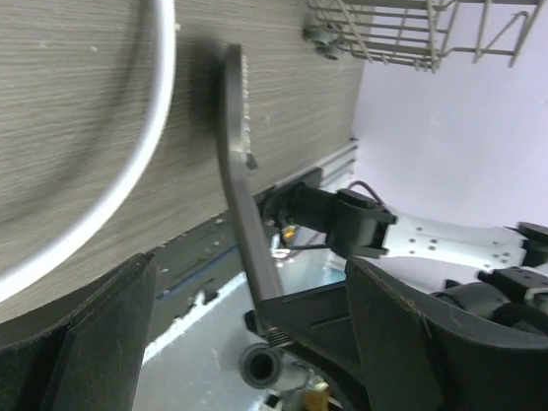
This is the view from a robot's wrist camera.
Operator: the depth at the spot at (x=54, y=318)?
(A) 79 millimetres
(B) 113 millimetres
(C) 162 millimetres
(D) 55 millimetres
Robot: A
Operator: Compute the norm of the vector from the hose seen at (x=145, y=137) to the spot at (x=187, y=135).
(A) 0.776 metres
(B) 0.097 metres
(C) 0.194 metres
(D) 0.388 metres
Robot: B
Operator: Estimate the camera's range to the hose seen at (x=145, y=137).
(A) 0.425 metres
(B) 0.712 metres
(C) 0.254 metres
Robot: C
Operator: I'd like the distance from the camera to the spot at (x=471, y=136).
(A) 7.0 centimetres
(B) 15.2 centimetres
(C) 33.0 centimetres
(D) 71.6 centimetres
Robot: D
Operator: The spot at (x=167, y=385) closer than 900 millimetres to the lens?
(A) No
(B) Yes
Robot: B
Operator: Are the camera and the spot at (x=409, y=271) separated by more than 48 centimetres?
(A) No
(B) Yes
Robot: B
